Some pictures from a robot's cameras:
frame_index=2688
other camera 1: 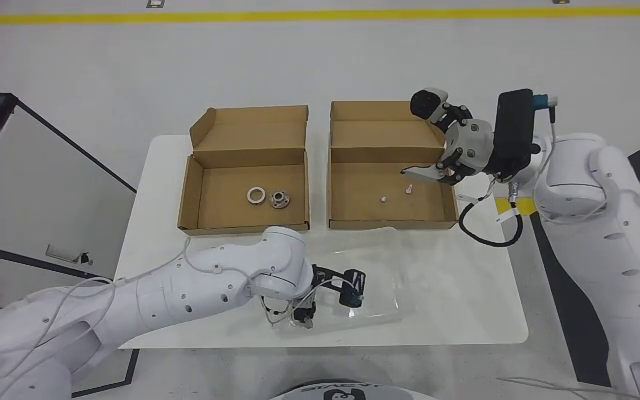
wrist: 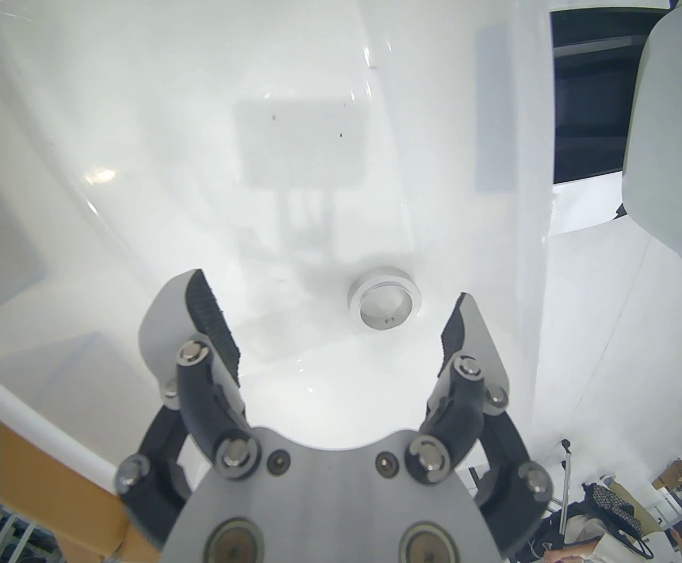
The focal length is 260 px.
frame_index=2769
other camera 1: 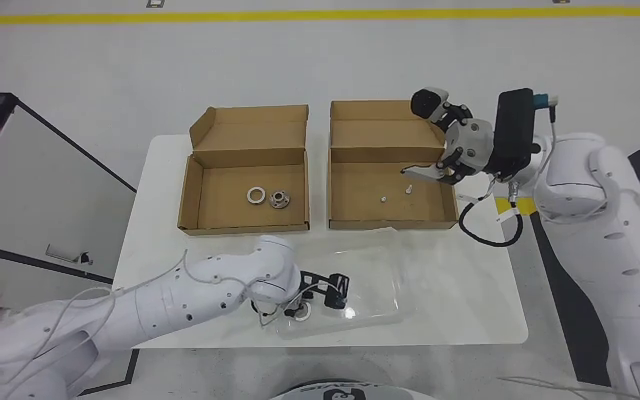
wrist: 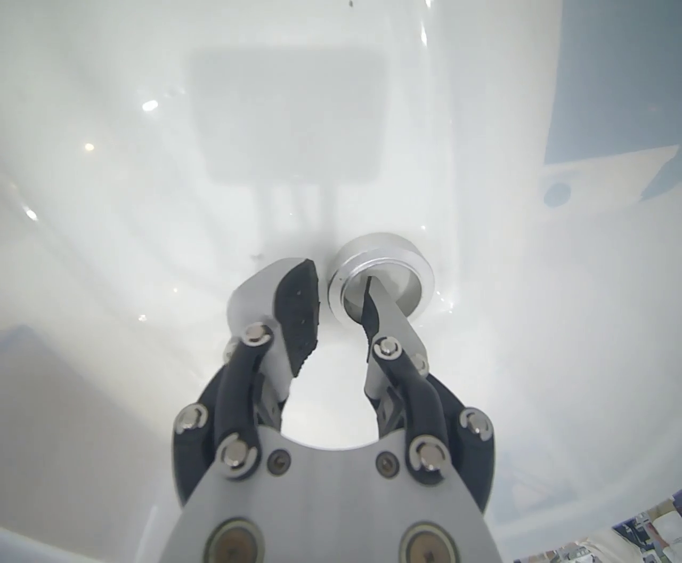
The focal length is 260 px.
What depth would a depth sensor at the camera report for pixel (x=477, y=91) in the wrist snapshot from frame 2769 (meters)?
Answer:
0.087 metres
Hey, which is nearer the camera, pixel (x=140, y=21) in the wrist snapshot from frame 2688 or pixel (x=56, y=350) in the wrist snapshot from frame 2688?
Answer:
pixel (x=140, y=21) in the wrist snapshot from frame 2688
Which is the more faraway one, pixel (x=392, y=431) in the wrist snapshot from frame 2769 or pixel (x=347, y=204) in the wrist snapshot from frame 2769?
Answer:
pixel (x=347, y=204) in the wrist snapshot from frame 2769
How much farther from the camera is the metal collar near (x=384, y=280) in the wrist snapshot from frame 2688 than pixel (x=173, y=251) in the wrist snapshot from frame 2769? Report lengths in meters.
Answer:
0.049 metres
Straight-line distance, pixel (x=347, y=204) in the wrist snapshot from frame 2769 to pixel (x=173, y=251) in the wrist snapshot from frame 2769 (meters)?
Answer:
0.081 metres
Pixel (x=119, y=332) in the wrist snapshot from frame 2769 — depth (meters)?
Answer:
0.137 metres
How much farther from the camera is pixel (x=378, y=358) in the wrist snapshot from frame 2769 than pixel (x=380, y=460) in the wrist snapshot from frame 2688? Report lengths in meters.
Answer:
0.026 metres
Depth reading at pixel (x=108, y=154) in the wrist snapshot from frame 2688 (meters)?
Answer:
0.129 metres
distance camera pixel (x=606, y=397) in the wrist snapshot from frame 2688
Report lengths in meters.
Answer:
1.492 metres
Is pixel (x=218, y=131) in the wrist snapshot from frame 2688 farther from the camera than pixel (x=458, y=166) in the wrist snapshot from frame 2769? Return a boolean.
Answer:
true
